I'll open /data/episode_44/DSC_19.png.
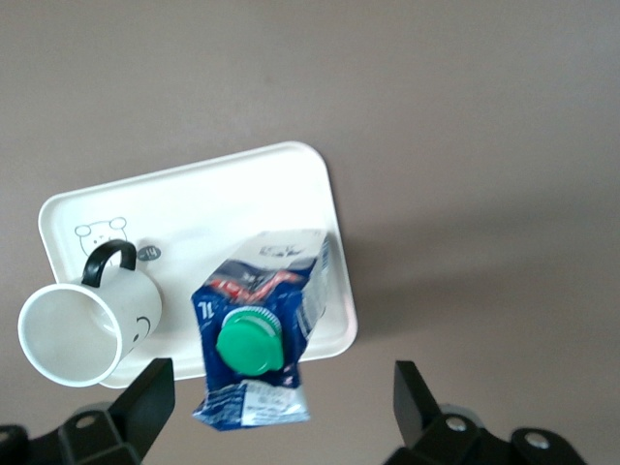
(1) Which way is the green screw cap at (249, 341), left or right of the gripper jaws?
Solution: Left!
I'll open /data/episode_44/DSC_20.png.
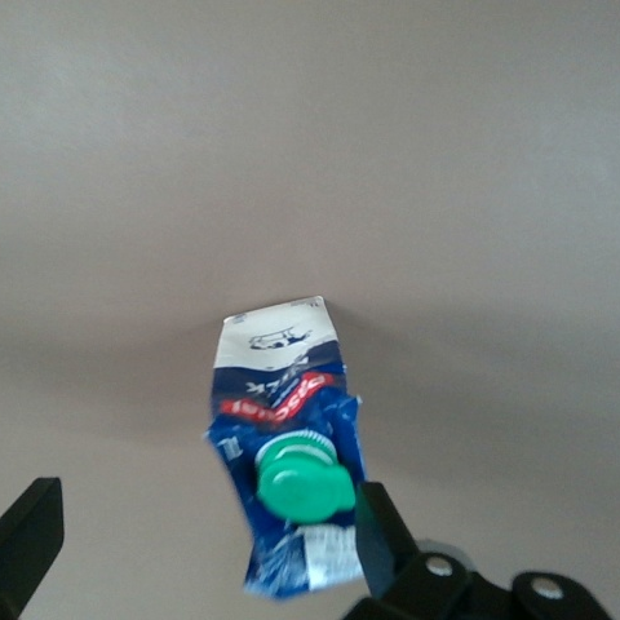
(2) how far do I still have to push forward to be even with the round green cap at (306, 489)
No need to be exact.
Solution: Around 17 mm forward.
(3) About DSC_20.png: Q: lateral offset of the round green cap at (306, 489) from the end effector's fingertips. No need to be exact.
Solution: It comes to 33 mm to the right.
